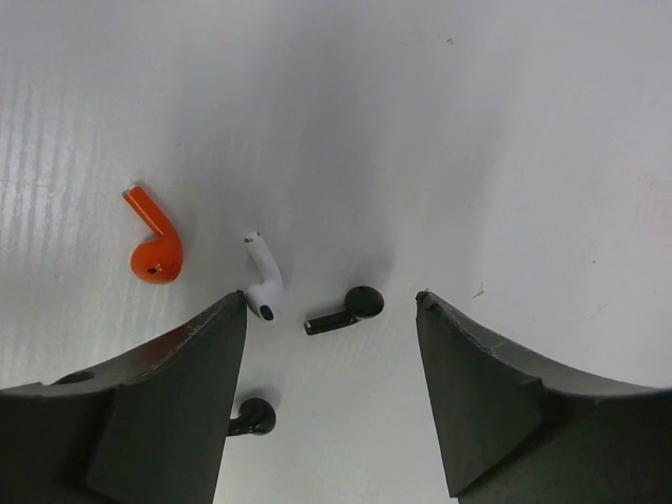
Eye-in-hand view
closer to camera (the red earbud at (x=153, y=249) vs the white earbud at (x=263, y=289)) = red earbud
less depth (the black earbud at (x=364, y=302) vs point (x=616, y=306)) = black earbud at (x=364, y=302)
point (x=186, y=252) camera distance (cm) = 14
distance from camera to point (x=228, y=25) (cm) = 13
foreground pick, point (x=392, y=315) vs point (x=362, y=38) = point (x=362, y=38)
closest between point (x=185, y=131) and point (x=466, y=457) = point (x=466, y=457)
